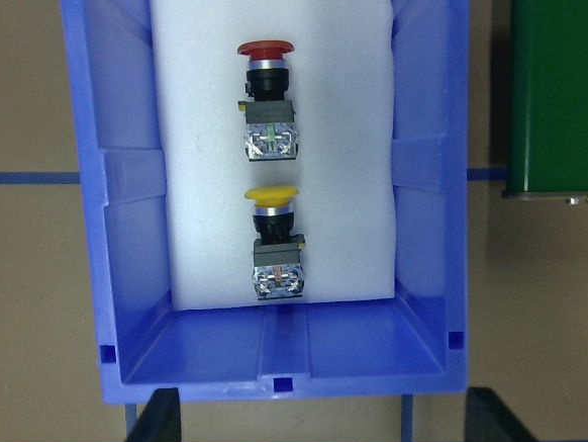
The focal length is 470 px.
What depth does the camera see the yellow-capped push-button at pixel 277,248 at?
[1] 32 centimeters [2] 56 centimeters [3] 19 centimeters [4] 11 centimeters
[1]
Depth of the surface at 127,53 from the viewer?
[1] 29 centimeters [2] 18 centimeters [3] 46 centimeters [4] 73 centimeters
[1]
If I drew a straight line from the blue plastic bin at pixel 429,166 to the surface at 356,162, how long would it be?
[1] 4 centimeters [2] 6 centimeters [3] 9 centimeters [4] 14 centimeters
[3]
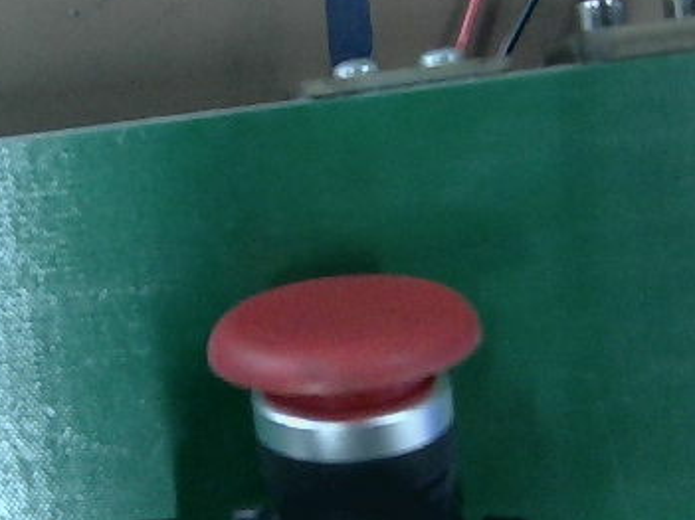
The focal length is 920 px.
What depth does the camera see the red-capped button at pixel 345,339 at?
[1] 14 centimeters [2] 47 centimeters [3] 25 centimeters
[1]
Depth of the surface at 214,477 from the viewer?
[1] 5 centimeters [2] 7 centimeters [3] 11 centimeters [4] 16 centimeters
[4]
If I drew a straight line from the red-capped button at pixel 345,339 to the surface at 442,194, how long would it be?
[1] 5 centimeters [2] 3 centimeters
[2]
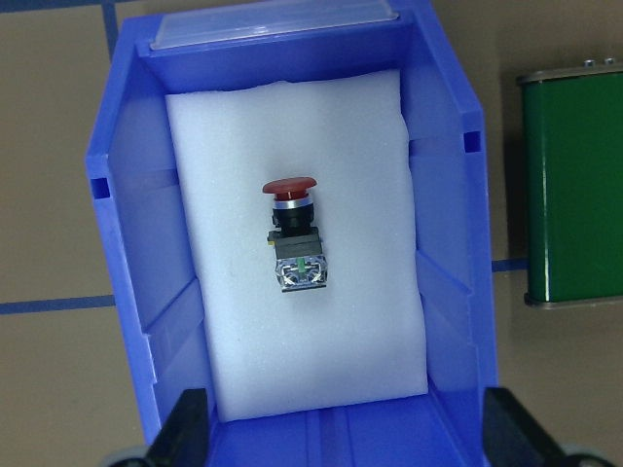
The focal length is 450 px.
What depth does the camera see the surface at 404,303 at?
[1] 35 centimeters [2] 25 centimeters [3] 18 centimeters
[1]
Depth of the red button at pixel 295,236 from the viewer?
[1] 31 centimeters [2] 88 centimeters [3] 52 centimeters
[1]
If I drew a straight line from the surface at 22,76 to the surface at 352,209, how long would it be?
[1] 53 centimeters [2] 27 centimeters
[2]
